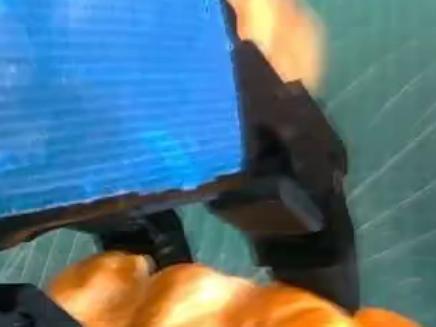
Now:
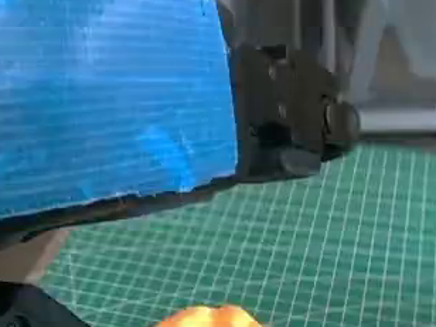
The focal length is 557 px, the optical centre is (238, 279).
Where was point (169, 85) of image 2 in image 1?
moved
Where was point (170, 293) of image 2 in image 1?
hidden
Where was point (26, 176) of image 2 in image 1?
on the gripper
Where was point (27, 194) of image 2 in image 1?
on the gripper
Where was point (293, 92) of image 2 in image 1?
on the gripper
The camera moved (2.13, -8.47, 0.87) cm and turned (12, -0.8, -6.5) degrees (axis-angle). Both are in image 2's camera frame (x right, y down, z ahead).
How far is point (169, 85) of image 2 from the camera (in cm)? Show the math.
In image 1: it moved, so can't triangulate
Estimated depth ≈ 7.6 cm
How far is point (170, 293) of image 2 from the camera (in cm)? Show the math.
In image 1: hidden, so can't triangulate
Estimated depth ≈ 32.9 cm
